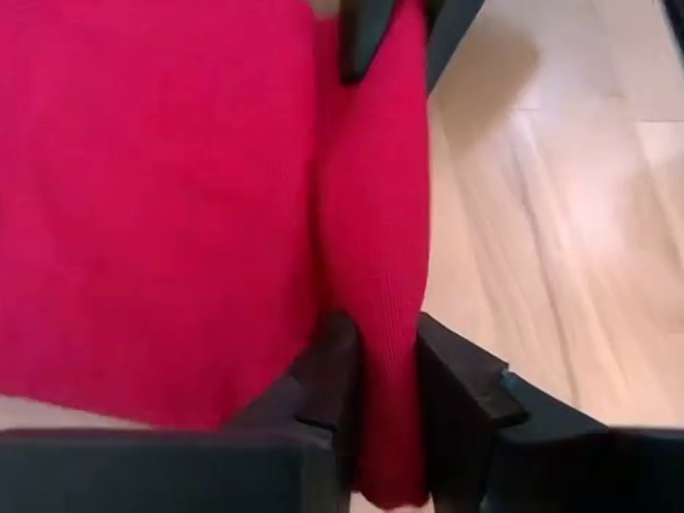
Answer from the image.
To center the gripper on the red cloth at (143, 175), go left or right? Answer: Left
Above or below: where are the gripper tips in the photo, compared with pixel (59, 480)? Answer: Above
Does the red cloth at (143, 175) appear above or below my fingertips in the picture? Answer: Above
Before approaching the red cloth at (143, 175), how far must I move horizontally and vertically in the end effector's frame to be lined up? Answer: 2.5 in left and 1.4 in up
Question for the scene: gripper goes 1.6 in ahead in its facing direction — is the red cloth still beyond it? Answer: No
